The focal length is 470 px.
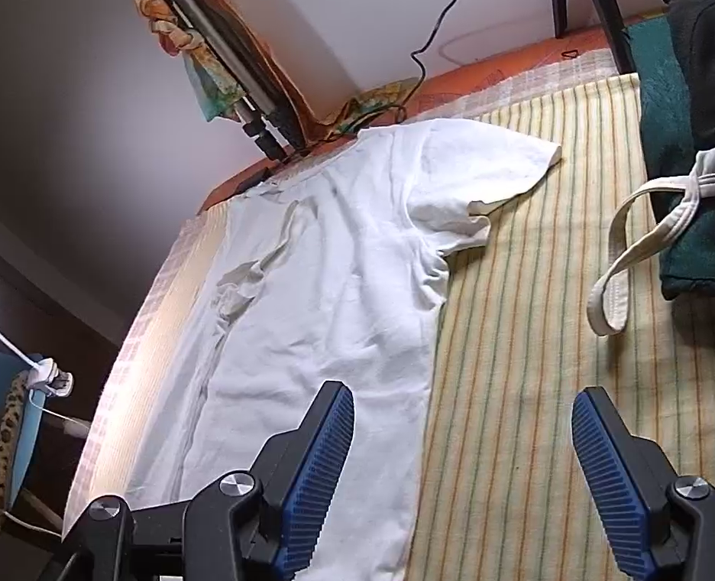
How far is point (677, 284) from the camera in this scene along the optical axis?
167 mm

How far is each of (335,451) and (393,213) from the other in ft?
0.913

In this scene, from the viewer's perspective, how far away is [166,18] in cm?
45.6

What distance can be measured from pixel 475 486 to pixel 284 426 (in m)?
0.148

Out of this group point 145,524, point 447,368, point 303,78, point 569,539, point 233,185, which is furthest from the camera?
point 233,185

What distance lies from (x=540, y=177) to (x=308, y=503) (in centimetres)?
27.1

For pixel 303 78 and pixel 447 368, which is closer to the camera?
pixel 447 368

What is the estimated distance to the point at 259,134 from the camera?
0.605m

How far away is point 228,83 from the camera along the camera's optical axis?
0.528 metres

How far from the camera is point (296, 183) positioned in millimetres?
540

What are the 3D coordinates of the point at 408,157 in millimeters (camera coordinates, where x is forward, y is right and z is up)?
(404, 43, 118)

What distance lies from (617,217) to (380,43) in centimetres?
39.2

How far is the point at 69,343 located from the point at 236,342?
1.625m

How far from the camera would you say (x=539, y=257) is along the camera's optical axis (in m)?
0.257

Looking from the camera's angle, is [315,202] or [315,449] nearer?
[315,449]

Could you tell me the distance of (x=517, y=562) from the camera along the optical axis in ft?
0.556

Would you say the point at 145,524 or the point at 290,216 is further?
the point at 290,216

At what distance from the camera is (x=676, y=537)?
5.8cm

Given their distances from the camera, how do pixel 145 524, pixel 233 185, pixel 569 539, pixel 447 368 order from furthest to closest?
pixel 233 185 → pixel 447 368 → pixel 569 539 → pixel 145 524

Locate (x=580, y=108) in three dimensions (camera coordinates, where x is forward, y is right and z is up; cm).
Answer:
(30.9, 16.5, 14.0)

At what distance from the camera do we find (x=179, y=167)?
0.821 metres

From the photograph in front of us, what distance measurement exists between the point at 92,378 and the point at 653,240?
195.8 cm

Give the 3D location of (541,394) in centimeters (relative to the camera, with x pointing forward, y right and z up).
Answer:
(20.9, 8.7, -5.1)
